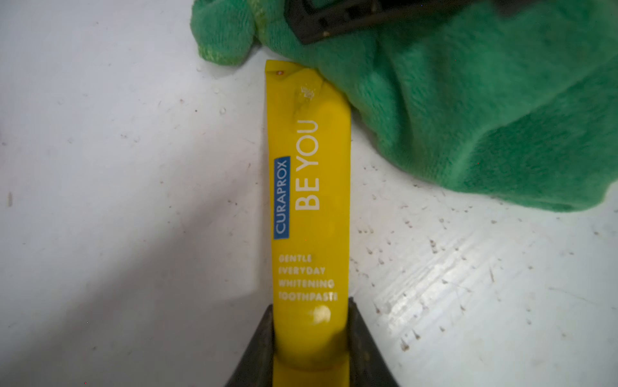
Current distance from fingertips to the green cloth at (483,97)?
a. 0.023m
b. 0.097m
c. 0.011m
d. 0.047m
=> b.
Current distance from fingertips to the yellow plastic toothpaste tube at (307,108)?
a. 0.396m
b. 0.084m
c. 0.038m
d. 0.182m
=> b.
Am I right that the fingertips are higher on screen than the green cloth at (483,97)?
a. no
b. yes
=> a.
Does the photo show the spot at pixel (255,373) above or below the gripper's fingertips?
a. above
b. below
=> b.
